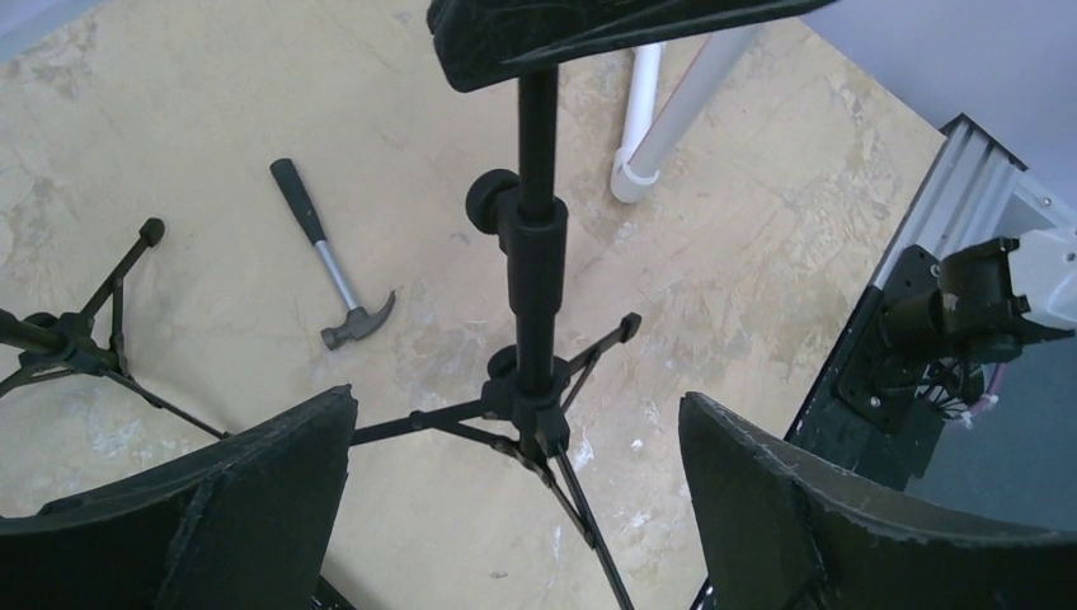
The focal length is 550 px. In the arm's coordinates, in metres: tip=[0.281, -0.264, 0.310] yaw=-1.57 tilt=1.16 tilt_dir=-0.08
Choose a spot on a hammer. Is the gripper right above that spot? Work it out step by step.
Hammer: at (361, 324)
Spot straight below the gripper: (465, 455)
Offset right in the picture ≈ -0.085 m
Offset up in the picture ≈ 0.095 m
Picture right, in the arm's axes = (cos(yaw), sin(yaw)) = (cos(-1.57), sin(-1.57)) = (0.001, -1.000)
Picture up, in the arm's axes = (-sin(yaw), cos(yaw)) = (1.000, 0.001)
Move = offset right · picture right + offset up · picture up = -0.085 · (0.001, -1.000) + 0.095 · (1.000, 0.001) = (0.095, 0.085) m
Goal = tip + move = (0.281, -0.264) + (0.095, 0.085) = (0.376, -0.179) m
Length of the move = √(0.095² + 0.085²) = 0.127 m
Lined up (within 0.02 m)? 0.127 ≥ 0.02, so no
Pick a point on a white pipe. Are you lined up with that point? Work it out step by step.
White pipe: at (727, 43)
Spot straight below the gripper: (465, 455)
Offset right in the picture ≈ 0.134 m
Offset up in the picture ≈ 0.226 m
Picture right, in the arm's axes = (cos(yaw), sin(yaw)) = (cos(-1.57), sin(-1.57)) = (0.001, -1.000)
Picture up, in the arm's axes = (-sin(yaw), cos(yaw)) = (1.000, 0.001)
Move = offset right · picture right + offset up · picture up = 0.134 · (0.001, -1.000) + 0.226 · (1.000, 0.001) = (0.226, -0.134) m
Goal = tip + move = (0.281, -0.264) + (0.226, -0.134) = (0.507, -0.398) m
Length of the move = √(0.226² + (-0.134)²) = 0.263 m
Lined up (within 0.02 m)? 0.263 ≥ 0.02, so no
